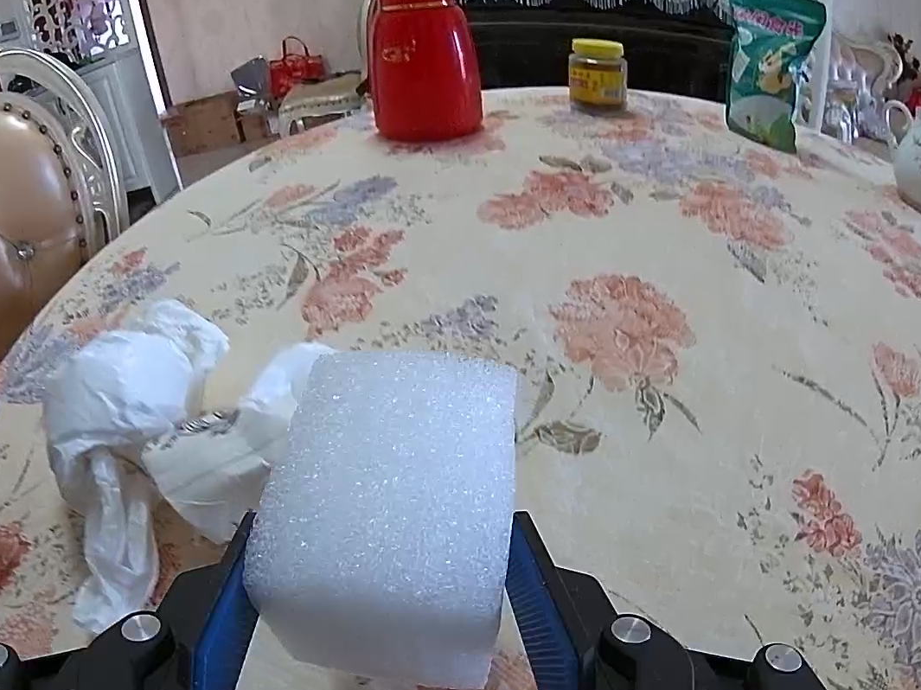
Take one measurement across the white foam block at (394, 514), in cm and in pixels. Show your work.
True size ≈ 4.9 cm
Endpoints: (263, 496), (510, 531)
Apparent size = √((510 - 263)² + (531 - 496)²) = 249 px
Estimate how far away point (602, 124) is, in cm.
61.0
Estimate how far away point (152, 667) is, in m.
0.066
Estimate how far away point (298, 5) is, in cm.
304.6
